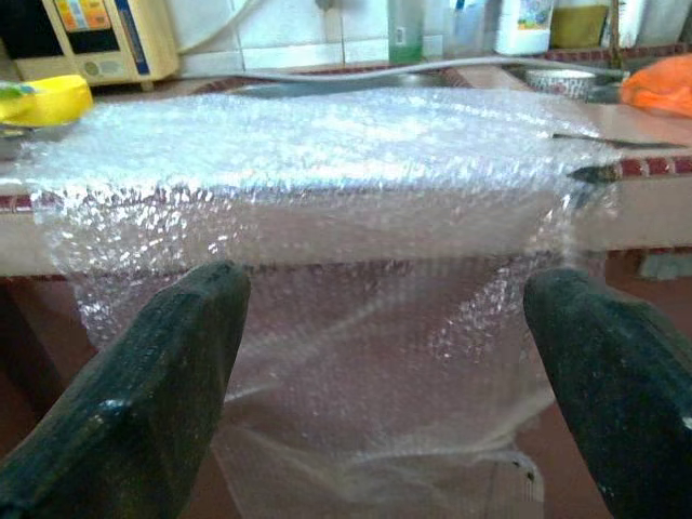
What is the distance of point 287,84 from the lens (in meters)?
0.76

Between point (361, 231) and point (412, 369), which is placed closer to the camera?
point (361, 231)

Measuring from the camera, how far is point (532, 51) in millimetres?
728

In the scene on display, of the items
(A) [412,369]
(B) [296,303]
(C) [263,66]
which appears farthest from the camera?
(C) [263,66]

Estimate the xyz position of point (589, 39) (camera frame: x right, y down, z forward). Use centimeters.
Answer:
(43.8, -37.5, 75.7)

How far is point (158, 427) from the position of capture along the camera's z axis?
0.06 metres

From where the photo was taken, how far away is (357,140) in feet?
1.13

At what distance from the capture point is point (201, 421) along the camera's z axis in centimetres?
7.3

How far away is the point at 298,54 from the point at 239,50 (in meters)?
0.11

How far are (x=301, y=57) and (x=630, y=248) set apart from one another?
0.67m

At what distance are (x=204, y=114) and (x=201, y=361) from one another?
39.9cm

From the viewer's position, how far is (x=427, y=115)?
1.266 feet

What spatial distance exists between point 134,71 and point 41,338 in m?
0.43

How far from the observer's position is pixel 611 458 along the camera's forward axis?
70 millimetres

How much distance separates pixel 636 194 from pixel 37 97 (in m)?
0.56

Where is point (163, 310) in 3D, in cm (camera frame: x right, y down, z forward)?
(-2.9, 1.0, 7.1)

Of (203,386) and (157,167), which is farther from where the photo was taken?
(157,167)

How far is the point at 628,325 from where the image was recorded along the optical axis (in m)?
0.07

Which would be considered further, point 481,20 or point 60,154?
point 481,20

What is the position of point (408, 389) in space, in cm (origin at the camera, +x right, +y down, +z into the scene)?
(7.0, 14.7, 45.9)

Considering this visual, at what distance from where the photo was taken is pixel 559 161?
312mm

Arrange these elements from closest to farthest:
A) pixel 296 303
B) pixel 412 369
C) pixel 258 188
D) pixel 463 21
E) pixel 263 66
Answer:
pixel 258 188 → pixel 296 303 → pixel 412 369 → pixel 463 21 → pixel 263 66

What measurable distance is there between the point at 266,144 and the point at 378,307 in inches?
6.74
